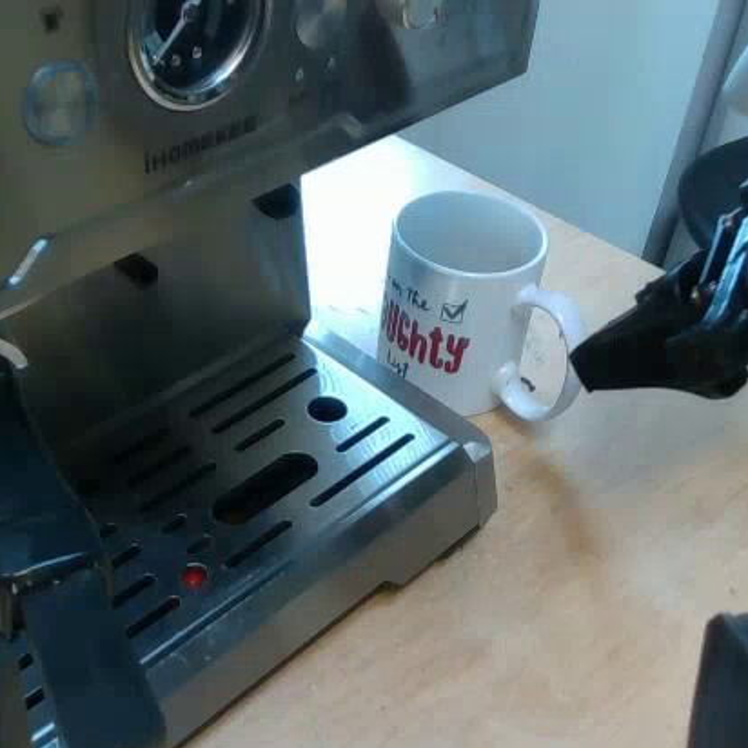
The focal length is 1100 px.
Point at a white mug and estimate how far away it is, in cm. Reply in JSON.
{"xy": [463, 300], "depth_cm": 54.3}
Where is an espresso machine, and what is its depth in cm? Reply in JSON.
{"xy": [100, 109], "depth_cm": 26.2}
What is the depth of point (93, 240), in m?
0.28
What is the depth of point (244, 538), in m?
0.45
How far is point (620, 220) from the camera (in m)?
1.39
